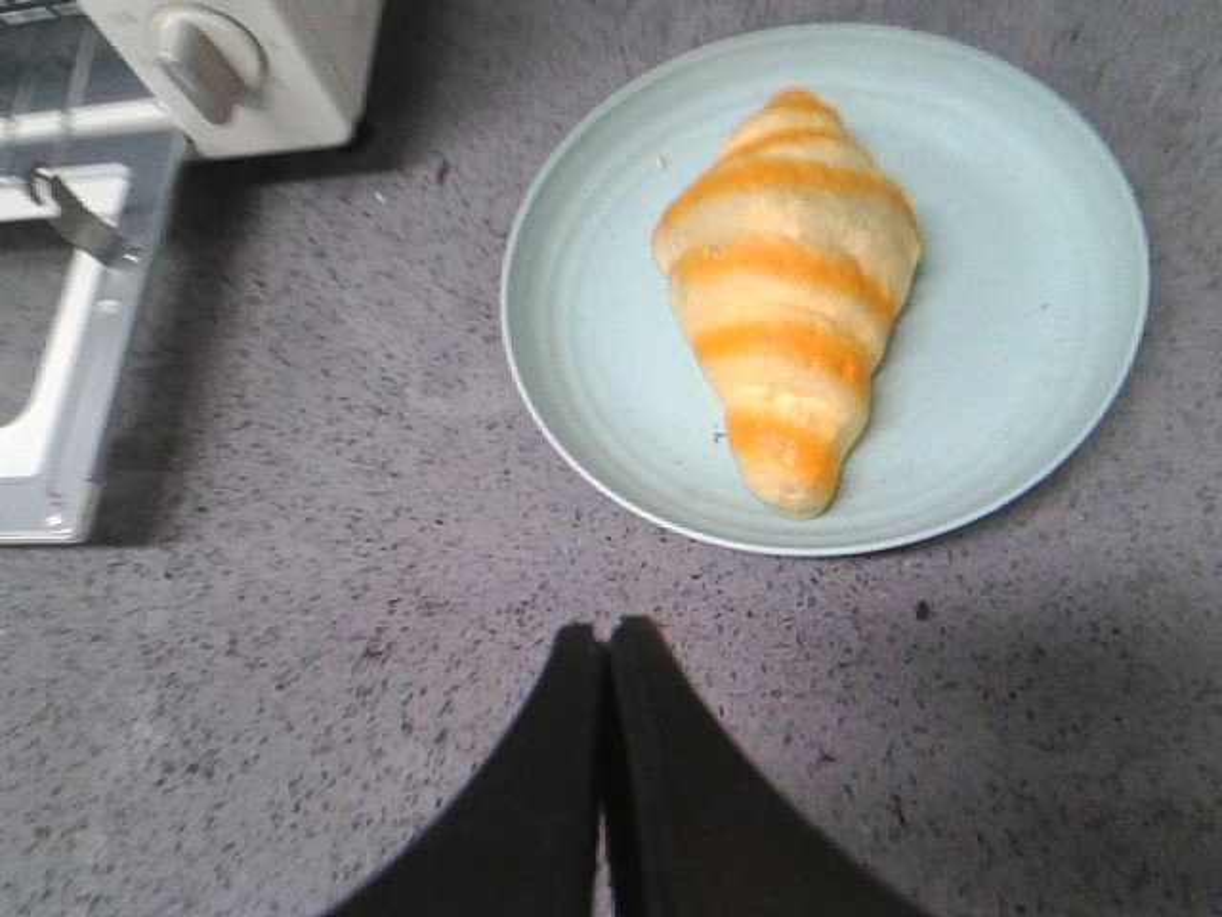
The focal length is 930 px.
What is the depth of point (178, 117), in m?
0.348
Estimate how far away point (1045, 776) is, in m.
0.249
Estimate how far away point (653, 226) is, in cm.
34.3
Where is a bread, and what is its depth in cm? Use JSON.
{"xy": [791, 287], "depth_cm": 27.5}
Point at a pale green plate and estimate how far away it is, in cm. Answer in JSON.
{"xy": [1012, 421], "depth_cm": 28.4}
